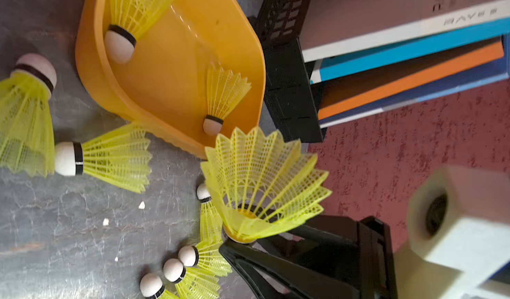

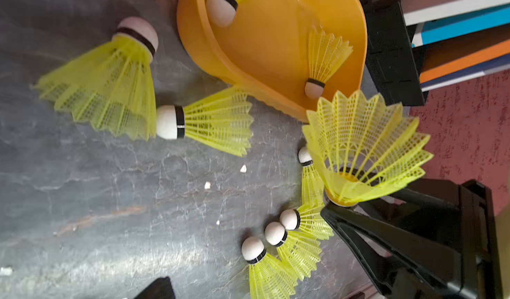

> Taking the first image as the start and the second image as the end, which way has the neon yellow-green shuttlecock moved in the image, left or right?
right
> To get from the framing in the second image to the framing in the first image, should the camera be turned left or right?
right
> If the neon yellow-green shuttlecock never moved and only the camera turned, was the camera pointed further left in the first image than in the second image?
no
